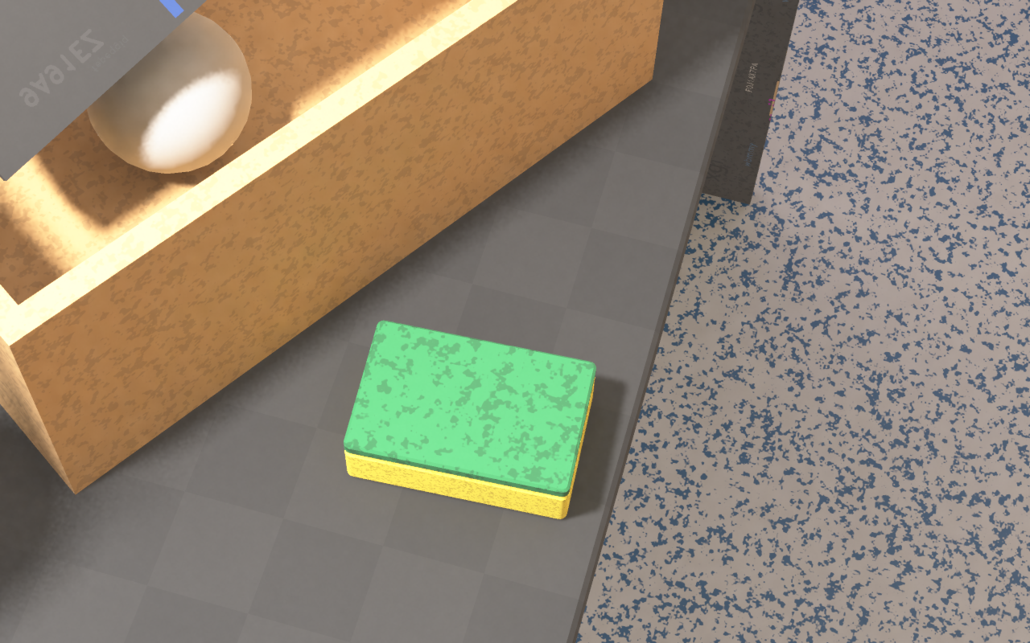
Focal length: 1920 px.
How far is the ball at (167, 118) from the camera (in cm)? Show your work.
Real size ≈ 6.3 cm
Edge pixels: (123, 159), (242, 52)
Size in pixels = √((242 - 123)² + (159 - 52)²) = 160 px
Depth = focal length × real size / size in pixels = 1920 × 6.3 / 160 = 75.6 cm
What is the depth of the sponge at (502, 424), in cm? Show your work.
Real size ≈ 8.6 cm
Edge pixels: (357, 395), (581, 441)
Size in pixels = √((581 - 357)² + (441 - 395)²) = 229 px
Depth = focal length × real size / size in pixels = 1920 × 8.6 / 229 = 72.1 cm
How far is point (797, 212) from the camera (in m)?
1.865
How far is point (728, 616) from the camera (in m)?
1.663
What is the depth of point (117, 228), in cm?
78.3
